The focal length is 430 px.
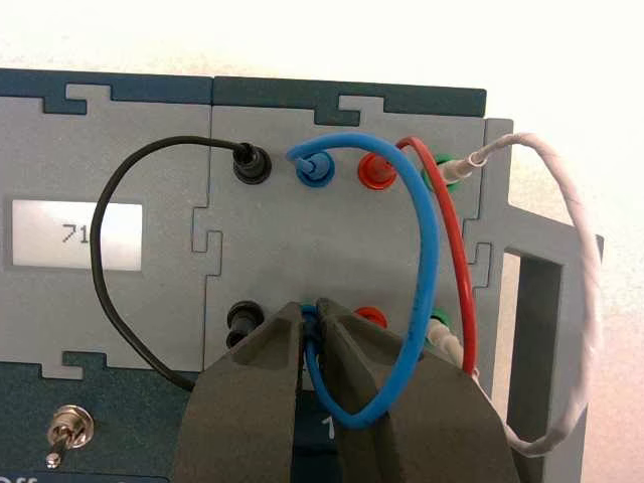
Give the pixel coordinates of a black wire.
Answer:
(99,273)

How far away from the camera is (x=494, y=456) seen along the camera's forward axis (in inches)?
2.89

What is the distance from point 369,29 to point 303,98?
83mm

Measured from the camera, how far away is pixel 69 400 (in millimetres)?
156

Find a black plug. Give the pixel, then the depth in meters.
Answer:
[243, 320], 0.155 meters

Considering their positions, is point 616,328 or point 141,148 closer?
point 141,148

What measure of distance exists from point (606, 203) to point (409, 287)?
16.2 cm

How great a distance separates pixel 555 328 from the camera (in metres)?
0.169

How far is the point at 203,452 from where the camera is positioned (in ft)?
0.221

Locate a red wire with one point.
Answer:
(455, 231)

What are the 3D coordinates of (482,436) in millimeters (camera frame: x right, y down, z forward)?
(26, 32, 73)

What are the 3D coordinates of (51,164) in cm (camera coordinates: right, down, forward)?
(-9.9, -2.8, 14.8)

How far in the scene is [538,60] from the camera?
230 mm

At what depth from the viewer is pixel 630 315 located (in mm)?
265

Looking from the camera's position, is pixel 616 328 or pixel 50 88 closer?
pixel 50 88

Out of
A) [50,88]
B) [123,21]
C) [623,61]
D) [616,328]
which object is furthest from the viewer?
[616,328]

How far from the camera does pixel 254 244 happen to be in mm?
157

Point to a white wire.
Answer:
(591,267)

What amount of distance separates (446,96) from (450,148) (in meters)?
0.019

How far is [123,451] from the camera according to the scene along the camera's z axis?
159mm

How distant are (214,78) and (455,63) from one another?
0.132m

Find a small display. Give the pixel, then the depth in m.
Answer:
(76, 234), 0.152 m

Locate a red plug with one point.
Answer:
(371, 317)
